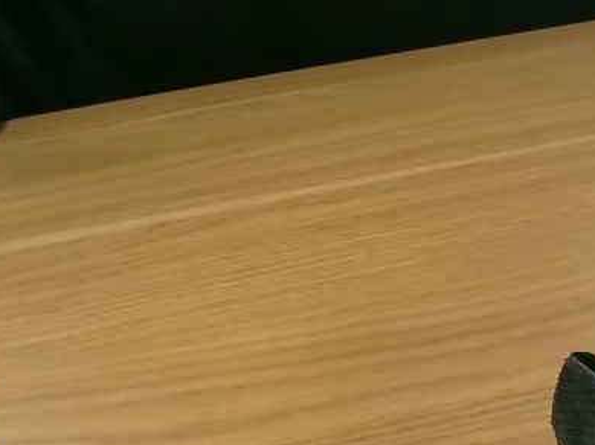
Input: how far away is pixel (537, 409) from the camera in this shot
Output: Approx. 10.6in
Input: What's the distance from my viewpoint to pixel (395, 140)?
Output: Approx. 18.7in
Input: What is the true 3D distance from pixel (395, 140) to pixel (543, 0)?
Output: Approx. 16.7in
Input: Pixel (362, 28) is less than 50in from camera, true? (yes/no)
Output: Yes
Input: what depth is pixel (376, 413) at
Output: Approx. 10.8in
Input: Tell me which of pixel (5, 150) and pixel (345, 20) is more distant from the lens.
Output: Pixel (345, 20)
